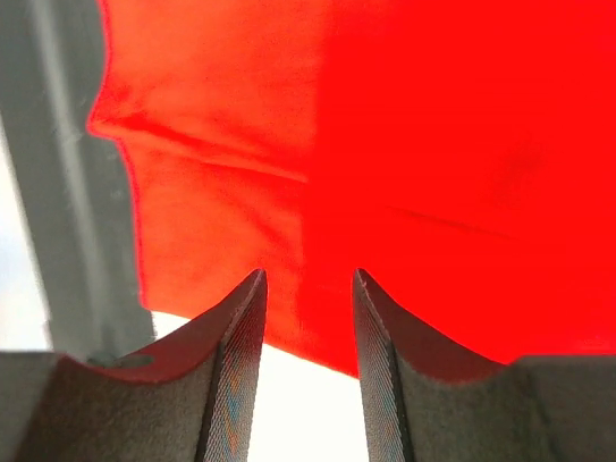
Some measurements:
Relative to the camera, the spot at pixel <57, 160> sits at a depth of 270 mm.
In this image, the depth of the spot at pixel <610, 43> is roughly 117 mm.
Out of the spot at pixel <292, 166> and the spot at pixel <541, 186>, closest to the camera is the spot at pixel <541, 186>.
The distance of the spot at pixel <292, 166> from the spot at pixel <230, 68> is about 48 mm.
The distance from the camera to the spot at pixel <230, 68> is 184 mm.
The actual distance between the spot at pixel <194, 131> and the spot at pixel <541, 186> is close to 145 mm.
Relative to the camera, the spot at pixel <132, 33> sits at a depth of 204 mm.
